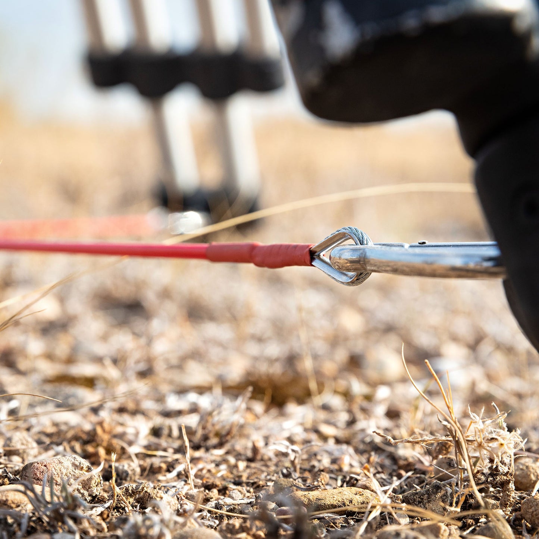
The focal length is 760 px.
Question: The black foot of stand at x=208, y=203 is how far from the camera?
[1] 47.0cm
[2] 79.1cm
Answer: [1] 47.0cm

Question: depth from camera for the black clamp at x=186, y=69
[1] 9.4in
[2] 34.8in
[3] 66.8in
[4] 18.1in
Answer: [4] 18.1in

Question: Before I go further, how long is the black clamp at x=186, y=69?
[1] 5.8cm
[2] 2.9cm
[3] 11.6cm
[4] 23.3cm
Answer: [3] 11.6cm

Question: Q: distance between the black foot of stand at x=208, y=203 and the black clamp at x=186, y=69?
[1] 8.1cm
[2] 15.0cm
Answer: [1] 8.1cm

